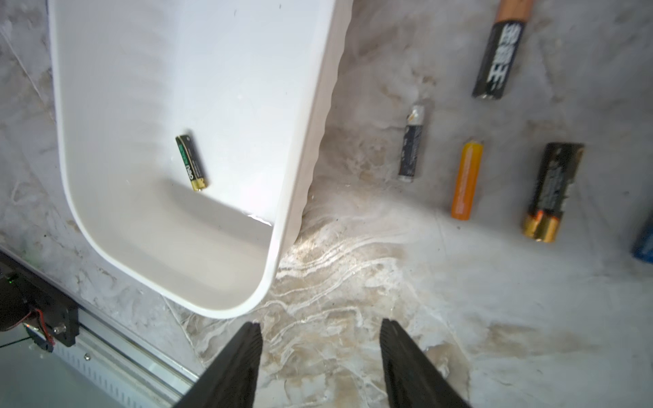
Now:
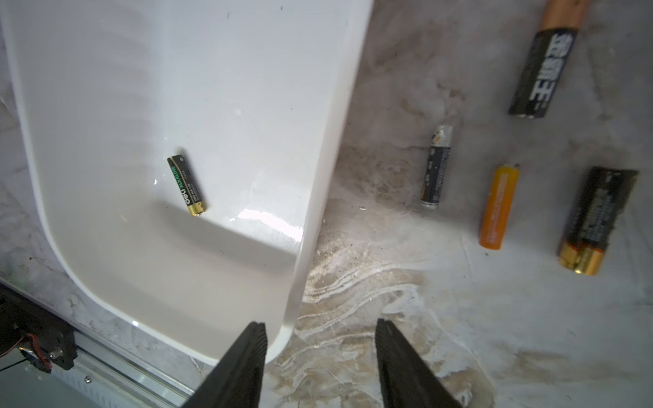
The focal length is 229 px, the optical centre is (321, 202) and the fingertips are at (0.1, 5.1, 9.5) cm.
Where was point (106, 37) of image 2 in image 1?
[132, 30]
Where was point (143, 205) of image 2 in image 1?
[151, 181]
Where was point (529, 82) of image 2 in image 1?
[487, 66]
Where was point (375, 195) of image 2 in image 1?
[358, 172]
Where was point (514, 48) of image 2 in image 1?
[476, 40]
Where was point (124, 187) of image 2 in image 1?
[135, 161]
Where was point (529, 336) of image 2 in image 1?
[500, 308]
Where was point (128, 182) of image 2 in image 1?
[140, 158]
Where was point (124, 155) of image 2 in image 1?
[137, 132]
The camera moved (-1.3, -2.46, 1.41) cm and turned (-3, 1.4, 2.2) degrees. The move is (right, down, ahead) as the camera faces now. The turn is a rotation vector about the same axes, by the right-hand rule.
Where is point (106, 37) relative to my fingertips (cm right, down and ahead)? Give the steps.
In image 1: (132, 30)
Lens distortion: small, but non-square pixels can throw off triangulation
Estimated depth ≈ 13.4 cm
Right of the camera ≈ -12.6 cm
Down from the camera ≈ -9.0 cm
Offset = (right, down, depth) − fingertips = (-12.6, -9.0, 13.4) − (0.1, 5.1, 9.5) = (-12.7, -14.1, 3.9) cm
Between the fingers? no
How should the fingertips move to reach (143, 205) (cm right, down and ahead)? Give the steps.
In image 1: (151, 181)
Lens distortion: small
With the camera's turn undone = (151, 181) rotated by (3, -1.4, -2.2) degrees = (140, 175)
Shift in y = 175 − 205 = -30 px
Pixels from centre = 175 − 202 = -27 px
Depth = (focal length × move down − pixels from centre × move ahead) ÷ shift = (229 × (-2.46) − (-27) × 1.41) ÷ (-30) = (-563.34 − (-38.07)) ÷ (-30) = -525.27 ÷ (-30) = 17.5 cm
Right of the camera = (x − centre x) × depth ÷ focal length = (143 − 321) × 17.5 ÷ 229 = -13.6 cm
Down from the camera = (y − centre y) × depth ÷ focal length = (205 − 202) × 17.5 ÷ 229 = 0.2 cm
Offset = (right, down, depth) − fingertips = (-13.6, 0.2, 17.5) − (0.1, 5.1, 9.5) = (-13.7, -4.9, 8.0) cm
Between the fingers? no
